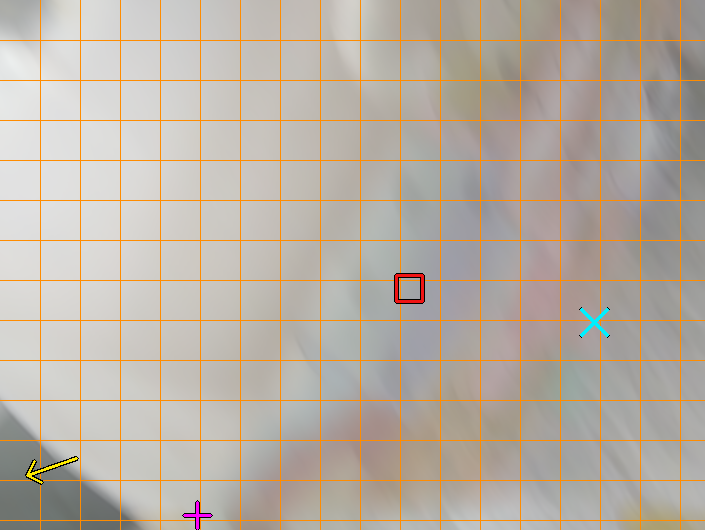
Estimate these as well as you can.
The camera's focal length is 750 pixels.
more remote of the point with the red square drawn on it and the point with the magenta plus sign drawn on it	the point with the red square drawn on it
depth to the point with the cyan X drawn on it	13.2 in
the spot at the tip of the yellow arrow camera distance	13.7 in
